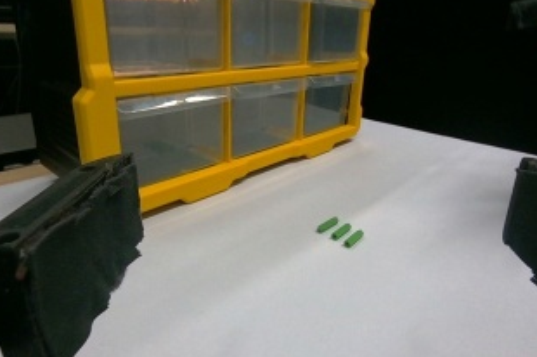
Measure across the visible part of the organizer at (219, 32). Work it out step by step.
True span ≈ 40.3 cm
Opposite edges: (35, 79), (362, 79)
Span in pixels = 362 - 35 = 327 px
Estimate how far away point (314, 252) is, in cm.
29.8
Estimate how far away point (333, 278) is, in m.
0.268
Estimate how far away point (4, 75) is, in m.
1.773
